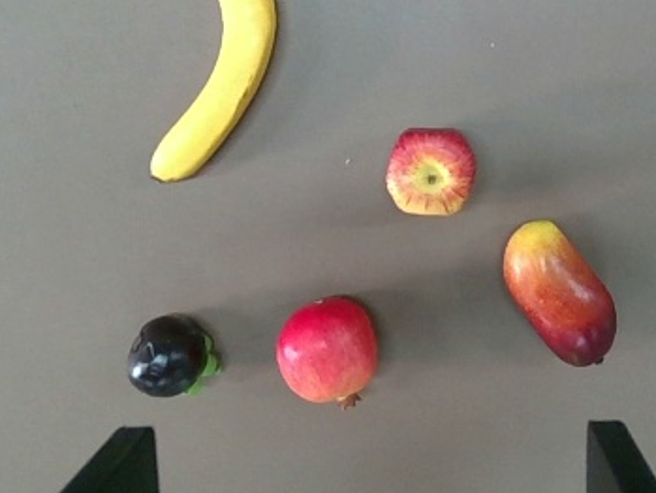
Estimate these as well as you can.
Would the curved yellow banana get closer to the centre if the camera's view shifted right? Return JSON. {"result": "no"}
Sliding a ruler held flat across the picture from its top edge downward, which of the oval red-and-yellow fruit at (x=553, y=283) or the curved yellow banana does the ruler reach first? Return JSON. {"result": "the curved yellow banana"}
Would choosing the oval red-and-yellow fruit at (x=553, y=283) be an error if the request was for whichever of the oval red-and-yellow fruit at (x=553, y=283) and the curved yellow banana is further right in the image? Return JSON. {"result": "no"}
